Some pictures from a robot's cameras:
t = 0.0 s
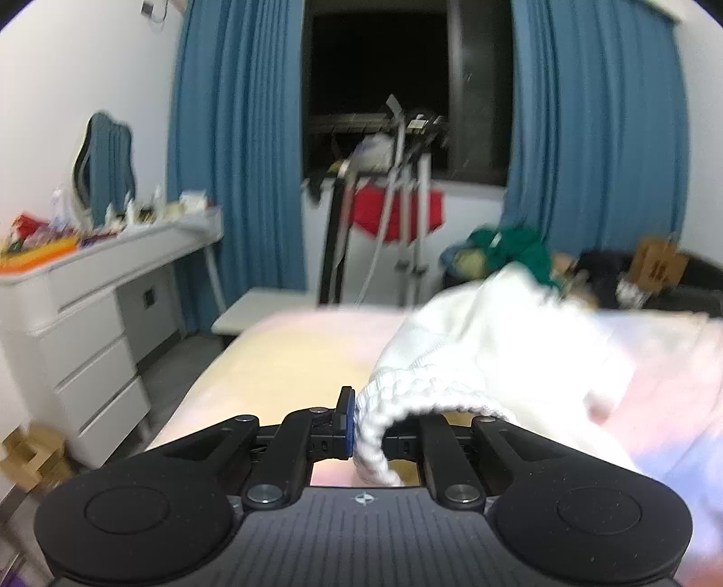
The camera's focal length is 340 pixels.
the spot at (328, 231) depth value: 100.6 cm
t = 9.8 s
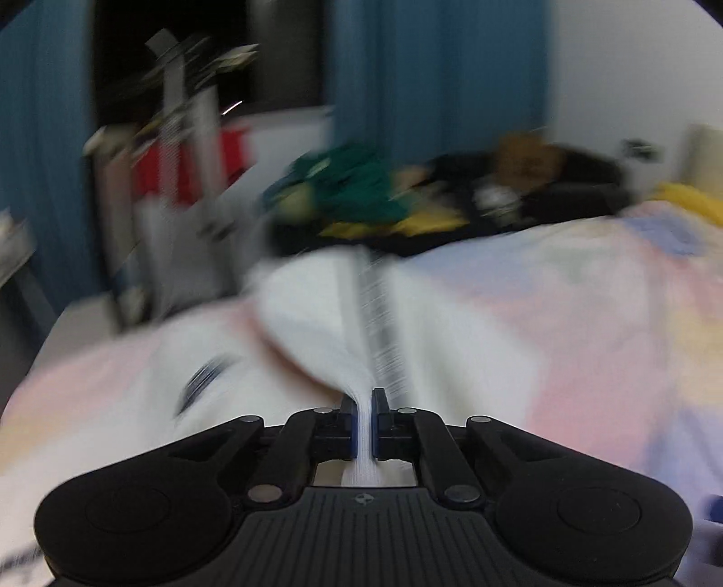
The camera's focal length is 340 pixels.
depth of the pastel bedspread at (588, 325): 38.7 cm
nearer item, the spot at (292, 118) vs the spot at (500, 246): the spot at (500, 246)
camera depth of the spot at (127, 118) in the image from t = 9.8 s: 121.1 cm
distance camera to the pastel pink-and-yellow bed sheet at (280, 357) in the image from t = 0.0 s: 49.9 cm
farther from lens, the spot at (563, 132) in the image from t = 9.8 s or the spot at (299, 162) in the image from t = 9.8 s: the spot at (563, 132) in the image from t = 9.8 s
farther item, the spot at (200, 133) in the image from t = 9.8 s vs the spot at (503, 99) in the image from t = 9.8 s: the spot at (503, 99) in the image from t = 9.8 s
